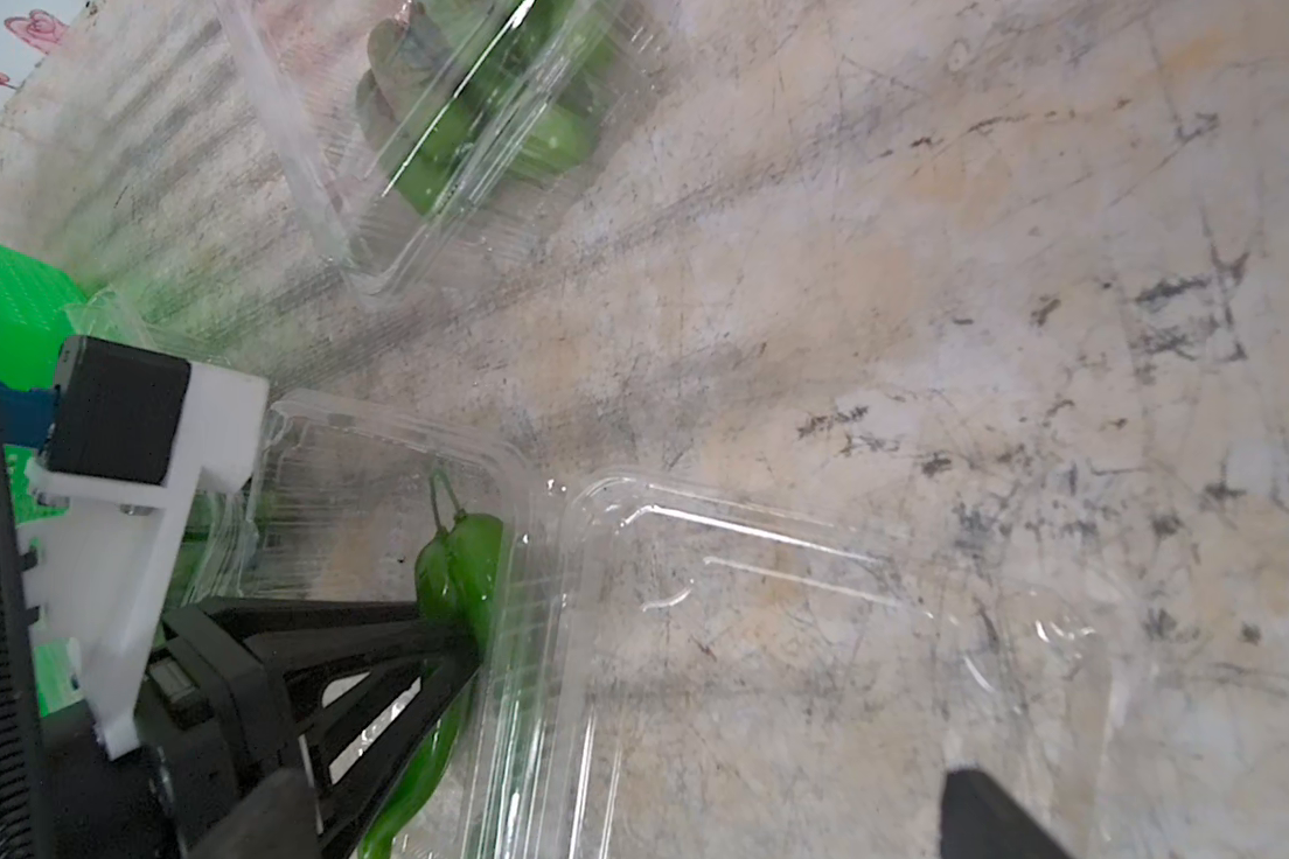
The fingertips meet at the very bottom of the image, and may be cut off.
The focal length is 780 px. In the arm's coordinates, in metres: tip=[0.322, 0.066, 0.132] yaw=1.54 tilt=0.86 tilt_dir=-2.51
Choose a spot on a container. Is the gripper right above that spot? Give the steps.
Container: at (436, 30)
Where the gripper would land: (921, 685)
Gap right in the image ≈ -0.142 m
Gap up in the image ≈ 0.196 m
Image right, in the arm's axes = (cos(yaw), sin(yaw)) = (cos(1.54), sin(1.54)) = (0.031, 1.000)
Image up, in the arm's axes = (-sin(yaw), cos(yaw)) = (-1.000, 0.031)
Move = gap right × image right + gap up × image up = -0.142 × (0.031, 1.000) + 0.196 × (-1.000, 0.031) = (-0.200, -0.136) m
Goal = tip + move = (0.322, 0.066) + (-0.200, -0.136) = (0.122, -0.070) m
Distance to move = √((-0.200)² + (-0.136)²) = 0.242 m
Lined up (within 0.02 m)? 0.242 ≥ 0.02, so no
